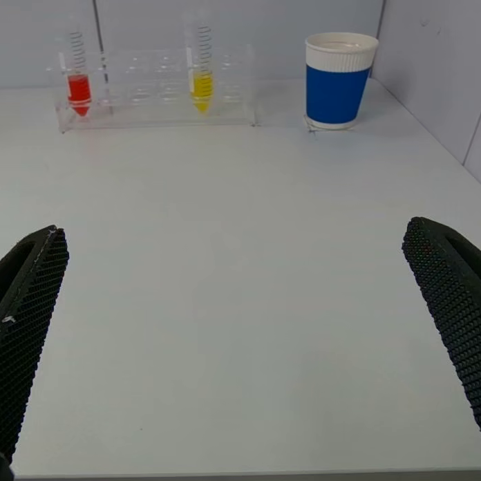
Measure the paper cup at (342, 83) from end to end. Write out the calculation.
Actual size ~ 10.9 cm
Opposite edges: (342, 32), (342, 128)
Apparent size = 128 - 32 = 96 px
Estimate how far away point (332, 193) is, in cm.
41.2
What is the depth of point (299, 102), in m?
0.59
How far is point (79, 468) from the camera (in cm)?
21.7
